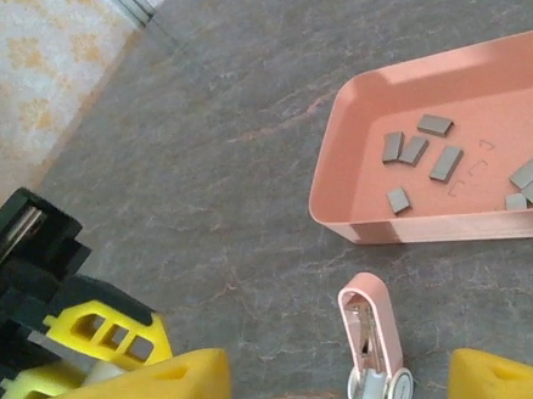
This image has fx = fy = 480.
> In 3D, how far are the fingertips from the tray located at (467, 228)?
19.4 centimeters in a straight line.
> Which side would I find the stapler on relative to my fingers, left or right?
Right, no doubt.
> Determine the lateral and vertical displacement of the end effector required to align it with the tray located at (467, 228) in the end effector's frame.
It's 7.4 centimeters right and 6.5 centimeters down in the gripper's frame.
